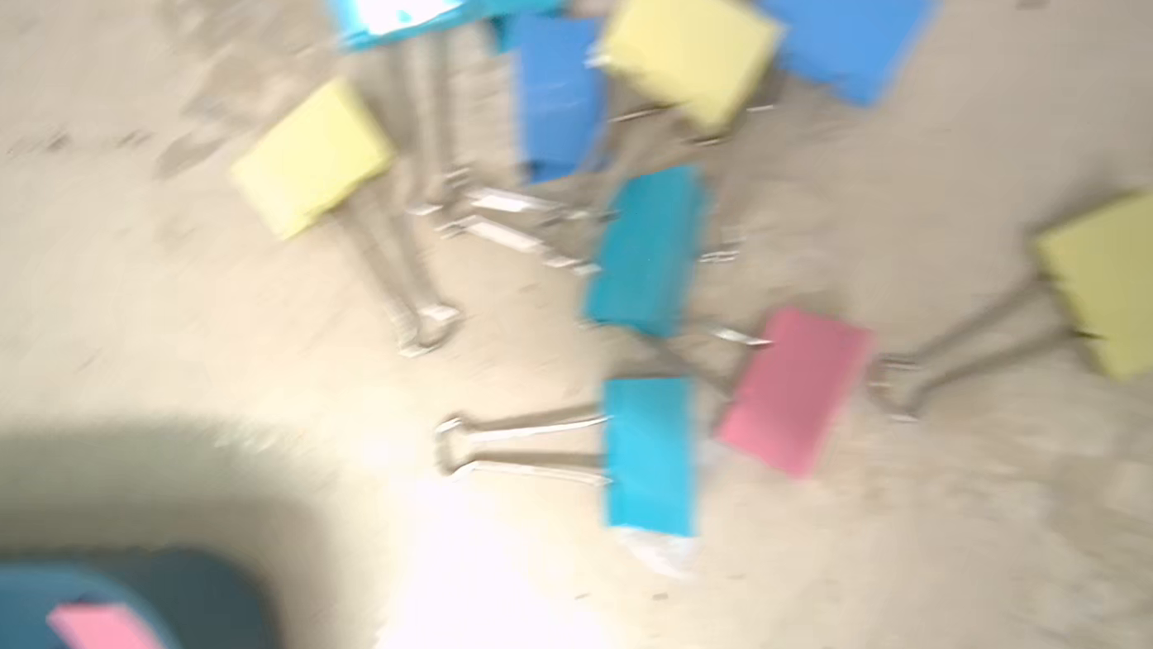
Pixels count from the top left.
Looking at the image, the blue clip at 855,16 is positioned relative to the yellow clip at 326,147 in this vertical direction: up.
Moving the yellow clip at 326,147 over to the blue clip at 855,16 requires a horizontal shift in the frame to the right.
